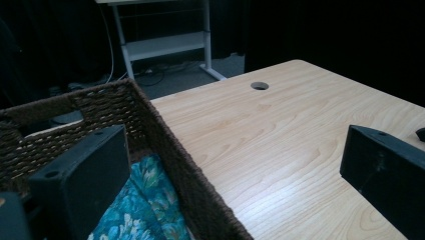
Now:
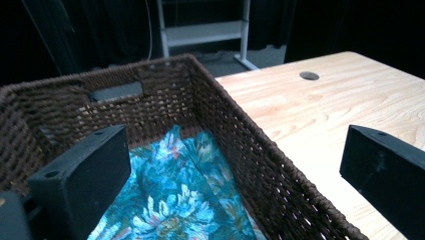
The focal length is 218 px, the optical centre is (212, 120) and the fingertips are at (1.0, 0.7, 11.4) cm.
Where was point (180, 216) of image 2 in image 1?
out of view
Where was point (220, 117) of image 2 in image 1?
[160, 141]
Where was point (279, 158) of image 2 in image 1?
[202, 184]
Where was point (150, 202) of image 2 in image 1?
[90, 238]
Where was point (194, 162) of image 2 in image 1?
[140, 188]
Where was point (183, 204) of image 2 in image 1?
[125, 235]
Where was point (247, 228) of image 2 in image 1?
out of view
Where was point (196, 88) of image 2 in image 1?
[140, 111]
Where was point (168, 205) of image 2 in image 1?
[110, 238]
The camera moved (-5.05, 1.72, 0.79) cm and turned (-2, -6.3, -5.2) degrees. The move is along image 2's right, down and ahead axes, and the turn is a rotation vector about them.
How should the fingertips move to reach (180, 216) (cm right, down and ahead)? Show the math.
Match in image 1: out of view, so can't triangulate
Estimated depth: about 24.1 cm
Right of the camera = (x - centre x) * depth / focal length = (180 - 212) * 24.1 / 218 = -3.5 cm
Down from the camera = (y - centre y) * depth / focal length = (216 - 120) * 24.1 / 218 = 10.6 cm
Offset = (right, down, depth) - fingertips = (-3.5, 10.6, 24.1) - (1.0, 0.7, 11.4) = (-4.5, 9.9, 12.7) cm
If I closed now, would that point be between the fingertips? no
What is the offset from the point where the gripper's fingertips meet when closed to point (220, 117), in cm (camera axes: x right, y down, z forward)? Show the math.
Match in image 1: (160, 141)
Lens distortion: small
Corrected for the turn = (160, 141) rotated by (2, 6.3, 5.2) degrees = (184, 129)
Parallax in x = 184 - 220 = -36 px
Pixels from centre = 184 - 212 = -28 px
Depth = (focal length * move right - pixels from centre * move ahead) / parallax = (218 * (-5.05) - (-28) * 0.79) / (-36) = (-1100.9 - (-22.12)) / (-36) = -1078.78 / (-36) = 30.0 cm
Right of the camera = (x - centre x) * depth / focal length = (220 - 212) * 30.0 / 218 = 1.1 cm
Down from the camera = (y - centre y) * depth / focal length = (117 - 120) * 30.0 / 218 = -0.4 cm
Offset = (right, down, depth) - fingertips = (1.1, -0.4, 30.0) - (1.0, 0.7, 11.4) = (0.1, -1.1, 18.6) cm
If I closed now, would that point be between the fingertips? no
